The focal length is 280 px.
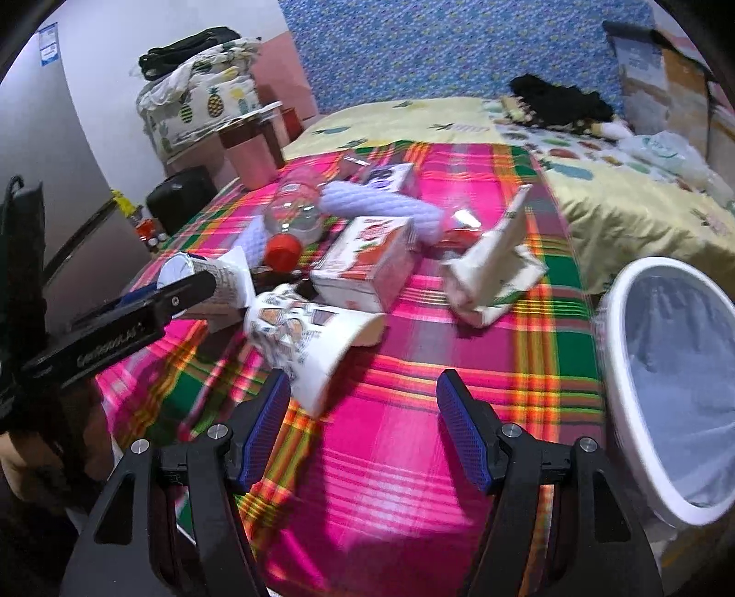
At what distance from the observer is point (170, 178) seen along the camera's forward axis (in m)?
0.918

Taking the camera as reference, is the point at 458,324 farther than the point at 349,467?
Yes

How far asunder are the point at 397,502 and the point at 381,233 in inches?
6.87

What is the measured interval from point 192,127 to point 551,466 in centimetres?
128.3

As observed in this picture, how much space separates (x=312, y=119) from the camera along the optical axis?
52.05 inches

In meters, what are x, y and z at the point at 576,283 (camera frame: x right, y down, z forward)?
(0.169, -0.017, 0.172)

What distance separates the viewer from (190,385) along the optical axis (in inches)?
7.55

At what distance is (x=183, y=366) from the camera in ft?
0.682

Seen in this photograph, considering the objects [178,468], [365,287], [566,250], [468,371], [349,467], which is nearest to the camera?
[178,468]

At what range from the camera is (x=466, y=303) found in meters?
0.152

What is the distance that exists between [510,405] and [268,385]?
12.3 centimetres

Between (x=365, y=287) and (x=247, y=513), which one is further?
(x=365, y=287)

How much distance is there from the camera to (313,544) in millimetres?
102

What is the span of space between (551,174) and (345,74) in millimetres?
1230

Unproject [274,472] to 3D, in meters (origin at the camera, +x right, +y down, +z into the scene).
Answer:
(-0.048, 0.094, 0.135)

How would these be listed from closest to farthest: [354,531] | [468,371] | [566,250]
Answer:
[354,531]
[468,371]
[566,250]

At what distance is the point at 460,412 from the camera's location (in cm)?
8.7

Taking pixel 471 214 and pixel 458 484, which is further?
pixel 471 214

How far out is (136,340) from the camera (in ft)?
0.324

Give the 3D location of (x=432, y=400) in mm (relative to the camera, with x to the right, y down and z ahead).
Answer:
(40, 53, 147)

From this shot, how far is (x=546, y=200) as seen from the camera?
9.85 inches

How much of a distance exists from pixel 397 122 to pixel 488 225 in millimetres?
890

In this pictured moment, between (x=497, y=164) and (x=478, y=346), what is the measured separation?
30.3 centimetres
